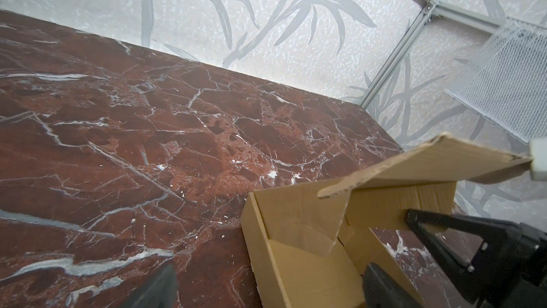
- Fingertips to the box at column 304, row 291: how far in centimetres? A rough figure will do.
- About 18cm
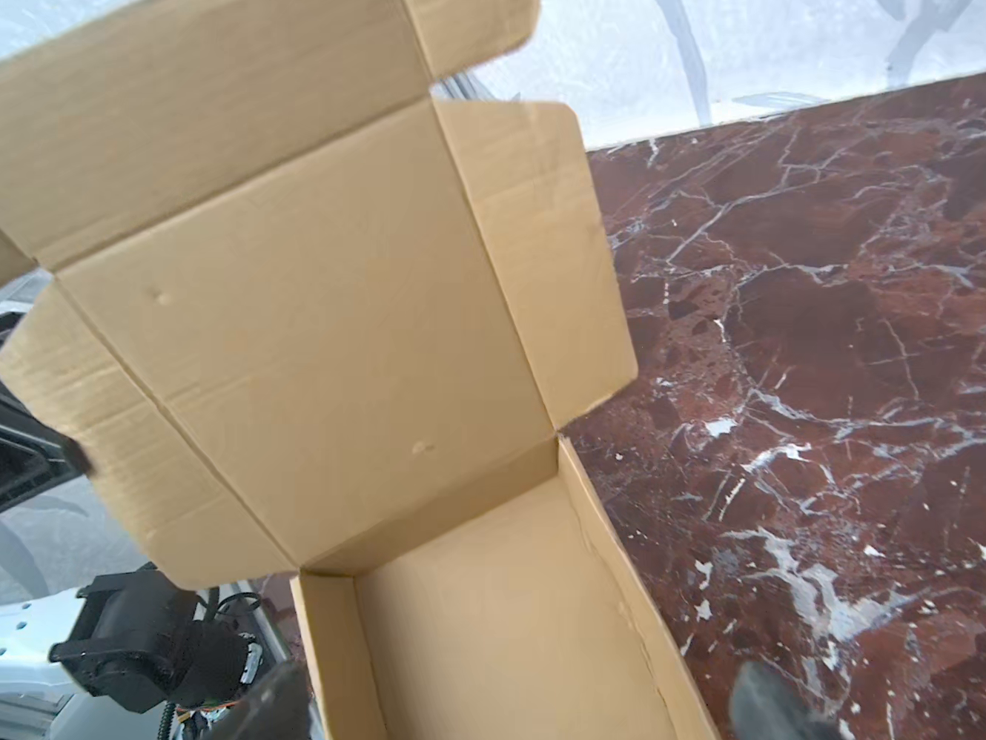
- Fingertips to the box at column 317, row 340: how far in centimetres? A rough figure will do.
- About 14cm
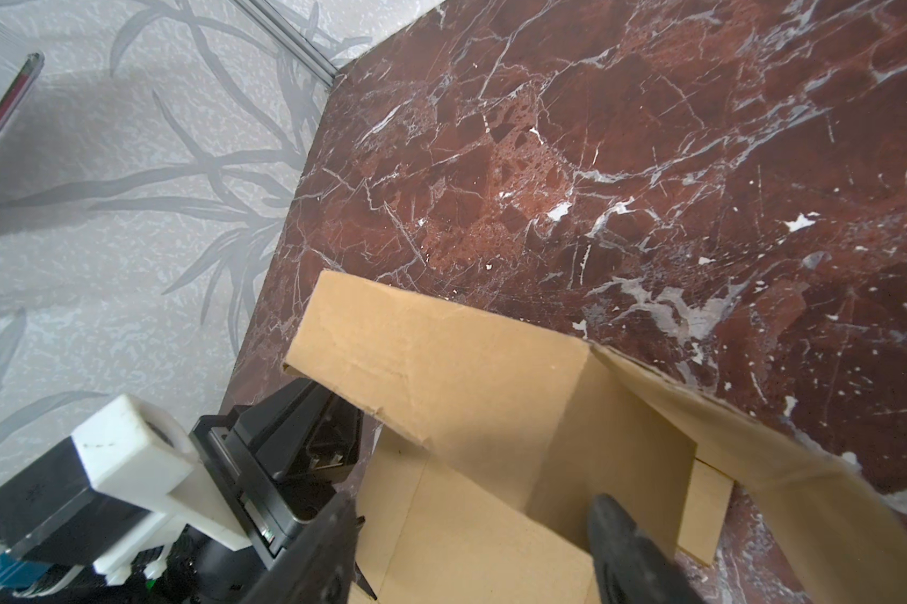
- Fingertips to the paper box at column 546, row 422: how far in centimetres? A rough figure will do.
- About 3cm
